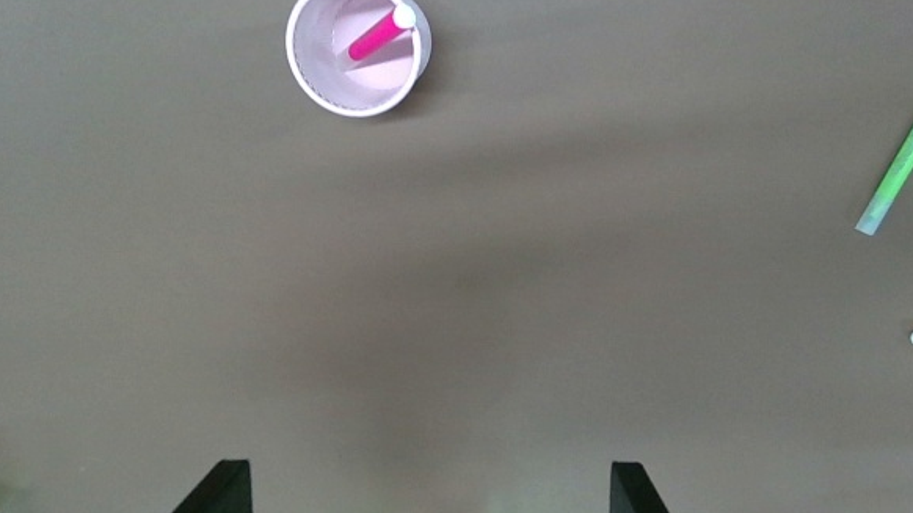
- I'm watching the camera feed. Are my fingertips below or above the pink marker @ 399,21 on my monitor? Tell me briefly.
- The fingertips appear below the pink marker @ 399,21 in the image.
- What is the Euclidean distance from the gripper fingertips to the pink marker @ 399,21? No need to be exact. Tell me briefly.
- Straight-line range from the fingertips to the pink marker @ 399,21: 29 cm.
